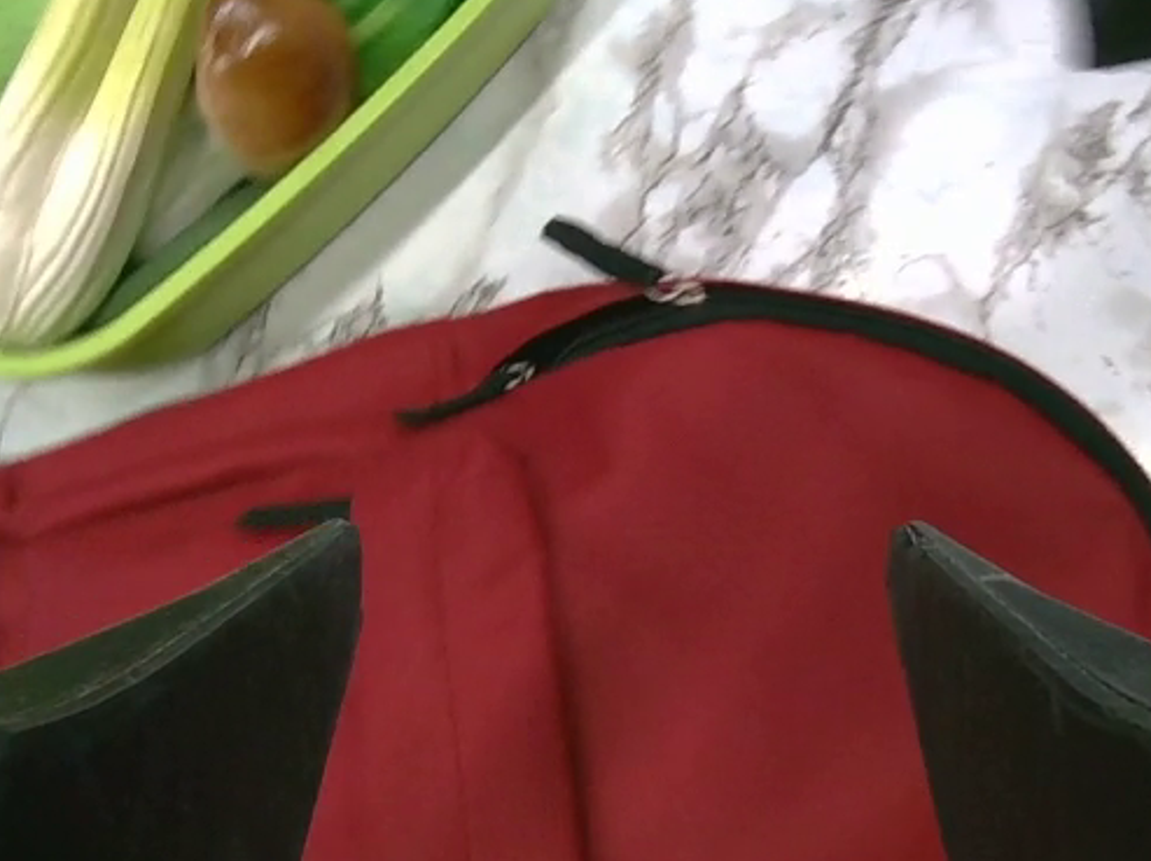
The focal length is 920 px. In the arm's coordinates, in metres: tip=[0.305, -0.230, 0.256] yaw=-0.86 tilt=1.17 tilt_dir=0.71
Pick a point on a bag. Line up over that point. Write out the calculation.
Bag: pixel (624, 750)
Where the gripper would land: (644, 607)
Error right in the picture ≈ -0.006 m
Error up in the picture ≈ -0.037 m
Picture right, in the arm's axes = (cos(yaw), sin(yaw)) = (cos(-0.86), sin(-0.86)) = (0.652, -0.758)
Picture up, in the arm's axes = (-sin(yaw), cos(yaw)) = (0.758, 0.652)
Move = error right · picture right + error up · picture up = -0.006 · (0.652, -0.758) + (-0.037) · (0.758, 0.652) = (-0.032, -0.020) m
Goal = tip + move = (0.305, -0.230) + (-0.032, -0.020) = (0.273, -0.250) m
Distance to move = √((-0.032)² + (-0.020)²) = 0.038 m
Lined up before moving (within 0.02 m)? 0.038 ≥ 0.02, so no
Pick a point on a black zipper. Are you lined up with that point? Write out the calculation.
Black zipper: pixel (675, 306)
Where the gripper would land: (644, 607)
Error right in the picture ≈ 0.009 m
Error up in the picture ≈ 0.092 m
Picture right, in the arm's axes = (cos(yaw), sin(yaw)) = (cos(-0.86), sin(-0.86)) = (0.652, -0.758)
Picture up, in the arm's axes = (-sin(yaw), cos(yaw)) = (0.758, 0.652)
Move = error right · picture right + error up · picture up = 0.009 · (0.652, -0.758) + 0.092 · (0.758, 0.652) = (0.076, 0.053) m
Goal = tip + move = (0.305, -0.230) + (0.076, 0.053) = (0.381, -0.177) m
Distance to move = √(0.076² + 0.053²) = 0.093 m
Lined up (within 0.02 m)? 0.093 ≥ 0.02, so no
